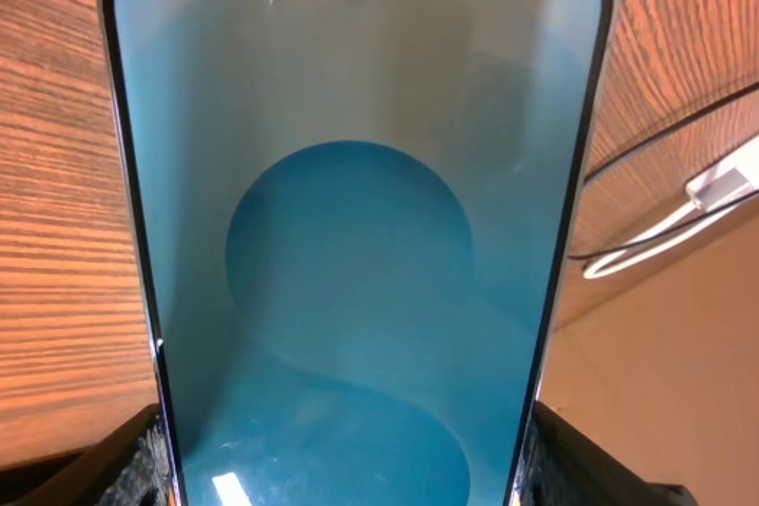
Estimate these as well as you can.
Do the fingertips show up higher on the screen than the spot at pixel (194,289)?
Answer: No.
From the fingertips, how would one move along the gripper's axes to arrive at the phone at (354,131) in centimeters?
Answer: Right by 0 centimetres, then up by 6 centimetres, then forward by 0 centimetres.
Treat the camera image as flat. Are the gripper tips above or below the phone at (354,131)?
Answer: Below.
